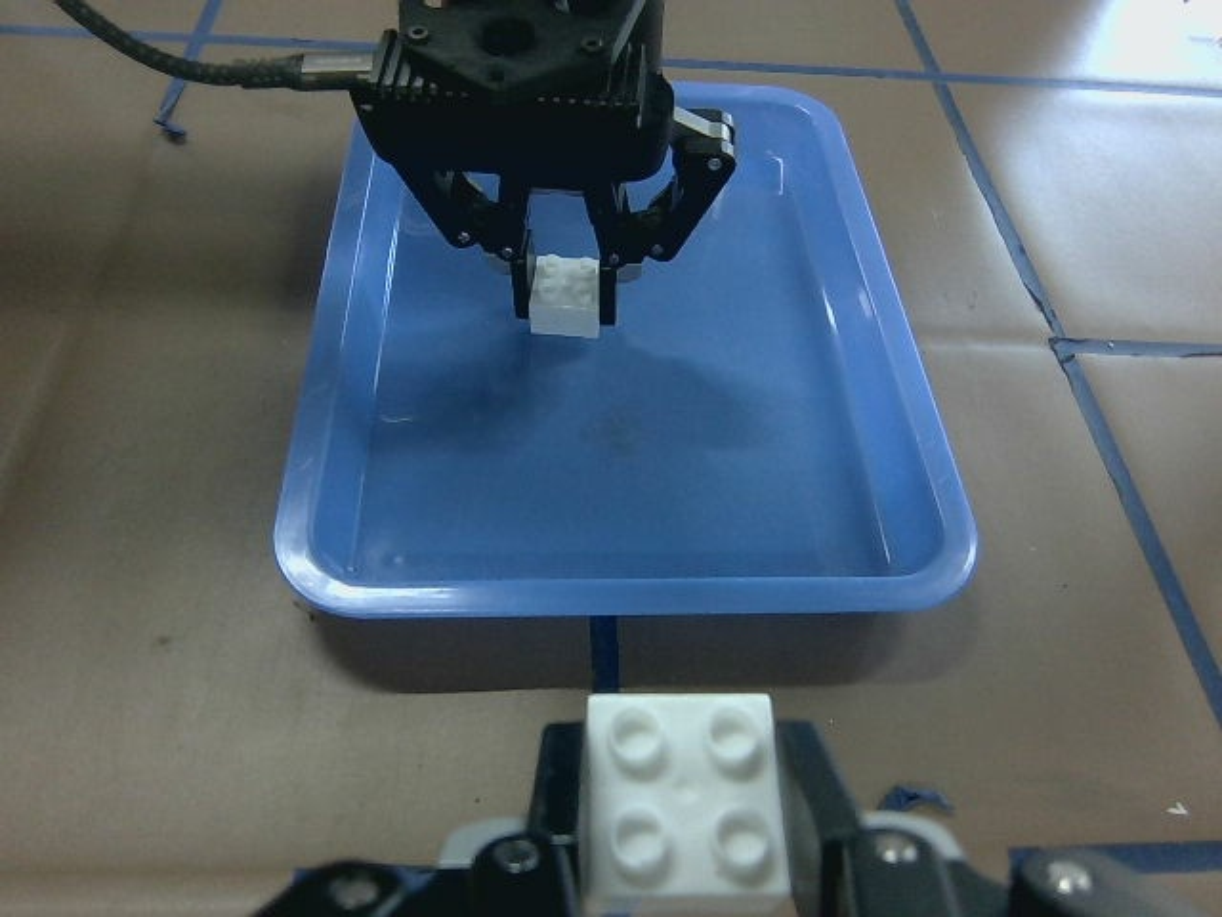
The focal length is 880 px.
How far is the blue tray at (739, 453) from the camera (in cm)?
38.2
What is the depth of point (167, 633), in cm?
32.5
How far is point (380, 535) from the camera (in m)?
0.354
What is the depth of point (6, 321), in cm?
40.8
